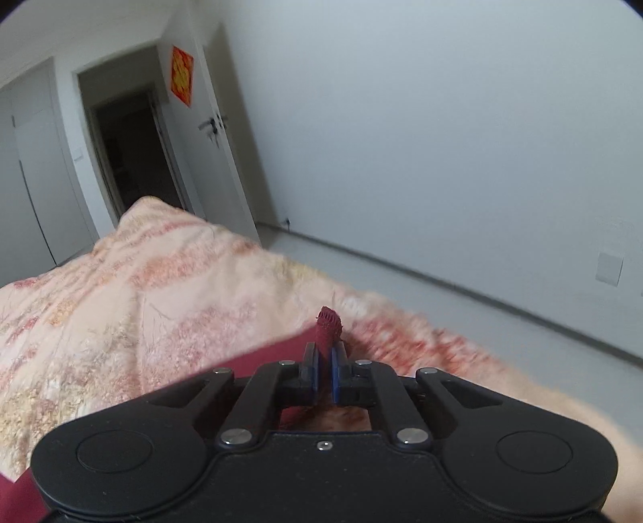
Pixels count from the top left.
Seen from the camera, the open door located at x=212, y=133 lies at a depth of 1.75 meters.
Seen from the camera, the surface at x=117, y=99 lies at a depth of 2.53 meters.
Seen from the camera, the surface at x=277, y=53 lies at a depth of 1.41 meters.
